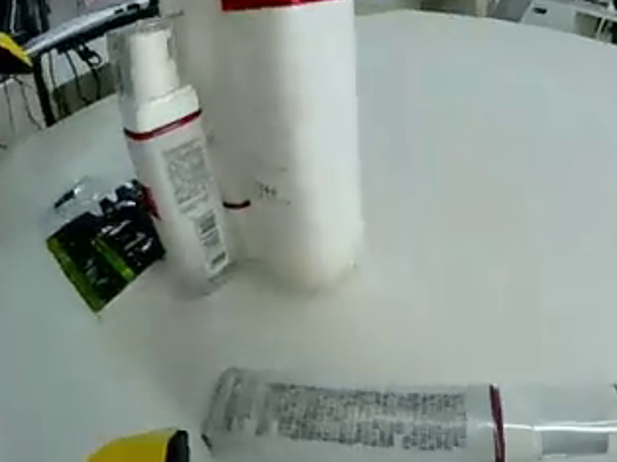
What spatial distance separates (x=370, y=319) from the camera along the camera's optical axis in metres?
0.164

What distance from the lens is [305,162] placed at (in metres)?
0.144

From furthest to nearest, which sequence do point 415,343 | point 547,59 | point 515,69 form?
1. point 547,59
2. point 515,69
3. point 415,343

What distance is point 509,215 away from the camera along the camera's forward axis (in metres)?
0.208

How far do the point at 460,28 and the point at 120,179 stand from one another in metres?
0.742

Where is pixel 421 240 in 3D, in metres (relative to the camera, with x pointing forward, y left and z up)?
(0.201, -0.056, -0.005)

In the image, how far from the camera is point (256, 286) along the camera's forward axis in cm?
19.1

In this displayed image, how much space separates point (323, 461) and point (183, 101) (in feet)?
0.422

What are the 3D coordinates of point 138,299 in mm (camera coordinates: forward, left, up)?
(195, 87, -32)

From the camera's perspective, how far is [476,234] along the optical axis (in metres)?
0.199

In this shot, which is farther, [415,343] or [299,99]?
[415,343]

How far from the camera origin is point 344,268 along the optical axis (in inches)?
7.20

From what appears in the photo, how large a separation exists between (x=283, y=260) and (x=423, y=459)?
10.4cm

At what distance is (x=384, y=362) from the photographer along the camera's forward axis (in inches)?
5.75

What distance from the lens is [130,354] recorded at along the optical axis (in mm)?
167

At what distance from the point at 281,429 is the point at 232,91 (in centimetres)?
11.1

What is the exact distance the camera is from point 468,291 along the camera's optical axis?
0.167 metres

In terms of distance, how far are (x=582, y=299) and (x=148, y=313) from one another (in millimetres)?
200

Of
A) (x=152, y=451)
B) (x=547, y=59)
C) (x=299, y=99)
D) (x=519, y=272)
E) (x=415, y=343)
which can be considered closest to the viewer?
(x=152, y=451)

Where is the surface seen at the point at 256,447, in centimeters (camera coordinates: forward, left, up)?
(10.1, 1.7, -5.7)

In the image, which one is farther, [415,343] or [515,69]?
[515,69]

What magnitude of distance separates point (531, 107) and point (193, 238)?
33.6 centimetres
